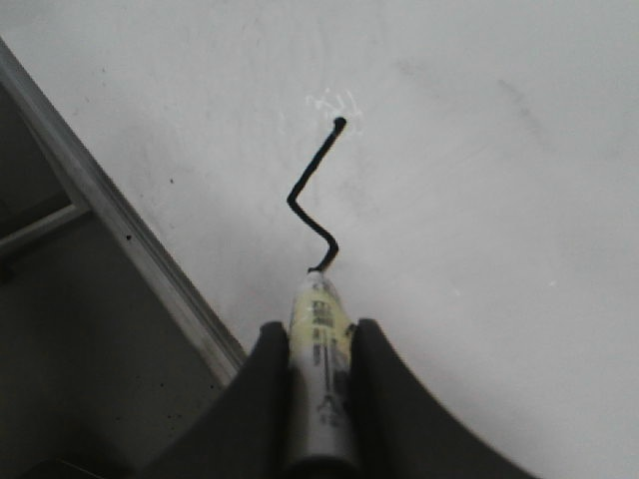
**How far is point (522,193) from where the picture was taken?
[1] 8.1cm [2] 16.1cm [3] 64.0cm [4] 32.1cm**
2

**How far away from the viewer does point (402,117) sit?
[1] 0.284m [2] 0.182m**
2

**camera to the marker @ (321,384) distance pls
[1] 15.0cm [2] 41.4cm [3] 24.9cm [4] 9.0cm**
4

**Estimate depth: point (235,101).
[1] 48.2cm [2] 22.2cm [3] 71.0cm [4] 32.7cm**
2

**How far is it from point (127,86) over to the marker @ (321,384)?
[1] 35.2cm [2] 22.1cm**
2

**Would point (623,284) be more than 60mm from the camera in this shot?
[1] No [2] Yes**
2

